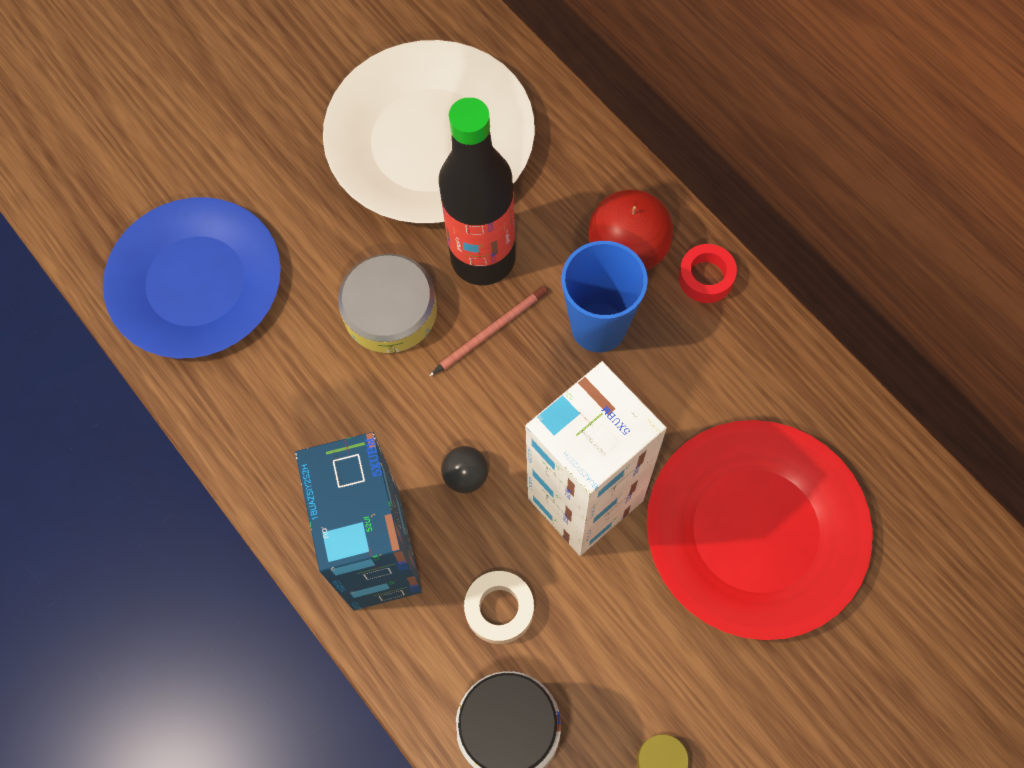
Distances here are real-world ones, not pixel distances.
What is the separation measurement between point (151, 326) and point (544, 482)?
0.401 m

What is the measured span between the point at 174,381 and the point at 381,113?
12.69 inches

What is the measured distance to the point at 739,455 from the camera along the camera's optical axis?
1.007 metres

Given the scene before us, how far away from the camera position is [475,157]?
899mm

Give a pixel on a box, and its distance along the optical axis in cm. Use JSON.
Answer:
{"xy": [357, 521], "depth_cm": 83.6}

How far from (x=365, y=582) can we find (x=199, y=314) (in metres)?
0.325

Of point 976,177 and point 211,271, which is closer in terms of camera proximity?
point 976,177

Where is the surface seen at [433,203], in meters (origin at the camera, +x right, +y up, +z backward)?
(-0.072, 0.167, -1.095)

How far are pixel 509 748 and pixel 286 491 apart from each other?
0.306 metres

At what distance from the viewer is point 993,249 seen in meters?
1.042

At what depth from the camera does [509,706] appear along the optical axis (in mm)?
853

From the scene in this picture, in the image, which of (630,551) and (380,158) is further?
(380,158)

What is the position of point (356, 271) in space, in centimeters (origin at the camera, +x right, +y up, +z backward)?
(-13.7, 9.9, -104.6)

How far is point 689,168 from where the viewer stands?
142.9 centimetres

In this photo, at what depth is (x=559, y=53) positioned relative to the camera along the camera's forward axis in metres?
1.527

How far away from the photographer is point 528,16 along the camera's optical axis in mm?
1534

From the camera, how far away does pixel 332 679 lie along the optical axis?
63.77 inches

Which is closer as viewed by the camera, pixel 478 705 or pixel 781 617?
pixel 478 705
